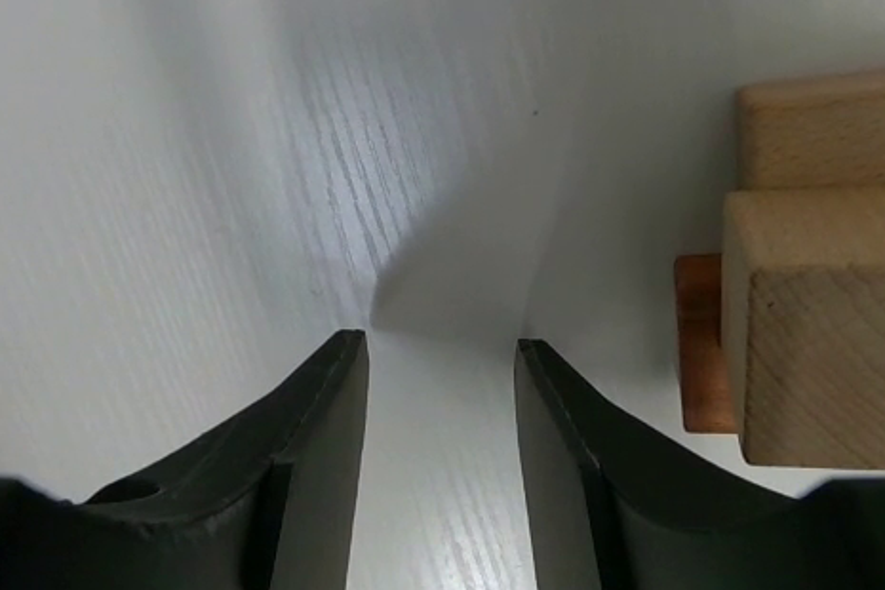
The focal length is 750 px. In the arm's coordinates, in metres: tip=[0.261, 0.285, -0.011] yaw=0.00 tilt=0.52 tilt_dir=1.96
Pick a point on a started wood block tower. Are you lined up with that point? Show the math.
Started wood block tower: at (884, 295)
Going straight down, the gripper lands at: (441, 341)
Error right in the image ~ 0.064 m
Error up in the image ~ 0.036 m
Image right, in the arm's axes = (cos(yaw), sin(yaw)) = (cos(0.00), sin(0.00)) = (1.000, 0.000)
Image up, in the arm's axes = (-sin(yaw), cos(yaw)) = (0.000, 1.000)
Move = error right * image right + error up * image up = 0.064 * (1.000, 0.000) + 0.036 * (0.000, 1.000) = (0.064, 0.036) m
Goal = tip + move = (0.261, 0.285) + (0.064, 0.036) = (0.325, 0.321) m
Distance to move = sqrt(0.064**2 + 0.036**2) = 0.073 m
Lined up (within 0.02 m)? 0.073 >= 0.02, so no
